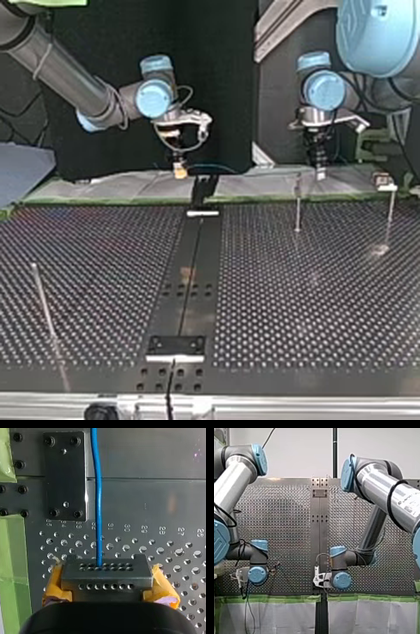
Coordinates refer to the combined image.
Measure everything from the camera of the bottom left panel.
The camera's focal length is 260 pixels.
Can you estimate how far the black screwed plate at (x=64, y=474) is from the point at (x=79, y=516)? 0.050 m.
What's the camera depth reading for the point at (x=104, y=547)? 0.315 m.
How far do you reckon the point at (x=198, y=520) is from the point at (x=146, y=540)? 0.060 m.
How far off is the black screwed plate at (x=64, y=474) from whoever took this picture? 0.300 m.
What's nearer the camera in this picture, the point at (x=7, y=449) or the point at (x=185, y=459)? The point at (x=185, y=459).
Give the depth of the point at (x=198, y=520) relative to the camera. 0.280 m.
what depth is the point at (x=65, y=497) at 0.307 m.
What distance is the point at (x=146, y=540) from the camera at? 0.300 m.
